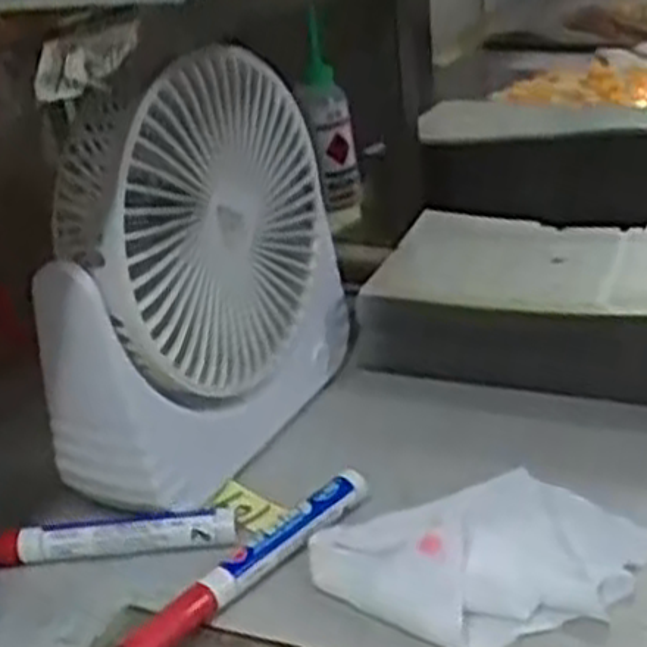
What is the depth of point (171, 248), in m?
0.510
